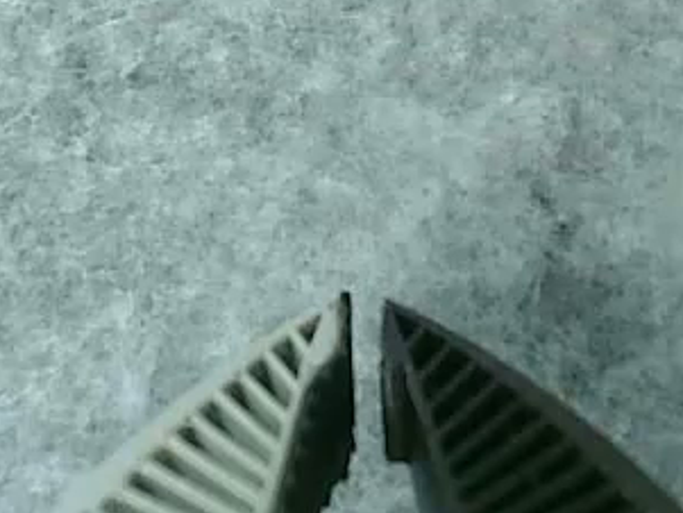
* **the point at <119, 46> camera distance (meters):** 0.158
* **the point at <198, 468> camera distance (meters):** 0.104
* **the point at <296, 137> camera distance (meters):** 0.151
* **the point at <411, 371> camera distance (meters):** 0.119
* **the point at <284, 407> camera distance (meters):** 0.113
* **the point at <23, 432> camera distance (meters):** 0.151
